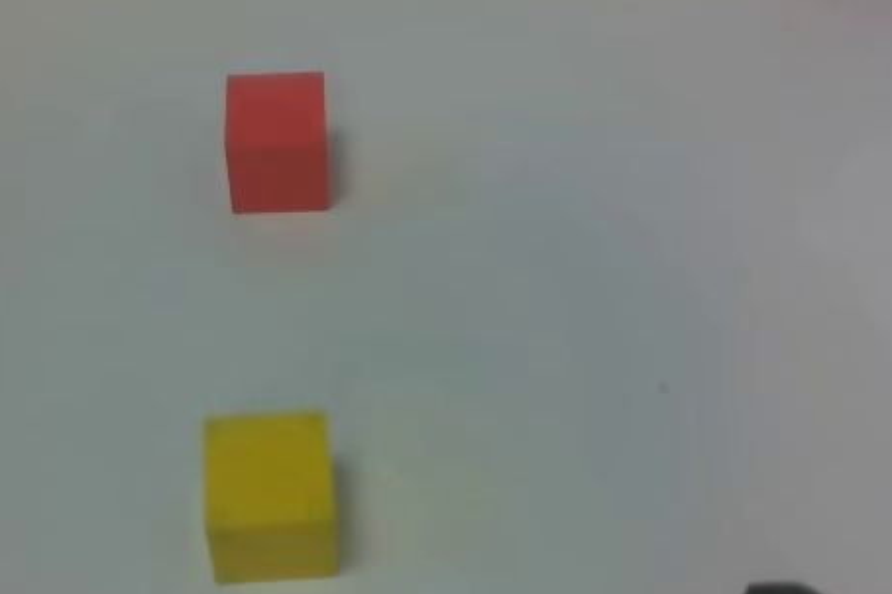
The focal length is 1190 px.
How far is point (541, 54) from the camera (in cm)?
55.6
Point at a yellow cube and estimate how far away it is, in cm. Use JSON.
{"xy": [272, 494], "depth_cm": 37.3}
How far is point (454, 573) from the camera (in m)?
0.394
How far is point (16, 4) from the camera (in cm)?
59.8
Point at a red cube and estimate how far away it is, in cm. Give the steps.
Position in the image: (278, 140)
Opposite edges: (275, 73), (279, 210)
Apparent size = √((279 − 275)² + (210 − 73)²) = 137 px
Real size ≈ 5.5 cm
Distance from the camera = focal length × real size / apparent size = 1190 × 5.5 / 137 = 47.8 cm
